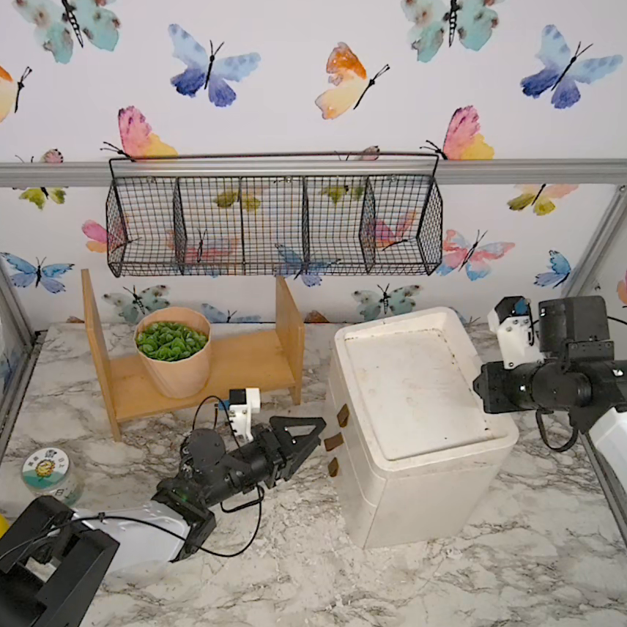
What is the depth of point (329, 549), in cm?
92.2
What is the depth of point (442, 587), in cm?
88.2
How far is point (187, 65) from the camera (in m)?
0.849
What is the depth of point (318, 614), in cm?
85.5
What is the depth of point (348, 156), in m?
0.969
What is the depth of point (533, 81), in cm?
87.0
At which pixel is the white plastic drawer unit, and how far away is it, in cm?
(421, 463), 73.1 cm
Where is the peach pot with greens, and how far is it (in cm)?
(173, 343), 93.8 cm
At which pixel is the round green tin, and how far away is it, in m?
(45, 469), 0.921 m
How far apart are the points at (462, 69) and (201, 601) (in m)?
0.924
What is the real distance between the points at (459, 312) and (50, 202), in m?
0.752
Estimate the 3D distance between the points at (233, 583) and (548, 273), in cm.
88.5
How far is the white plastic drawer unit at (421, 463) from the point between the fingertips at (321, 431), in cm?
14.9
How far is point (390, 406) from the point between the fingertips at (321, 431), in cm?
10.7
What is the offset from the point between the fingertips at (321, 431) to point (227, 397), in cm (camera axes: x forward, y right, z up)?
0.5, -13.8, 4.9
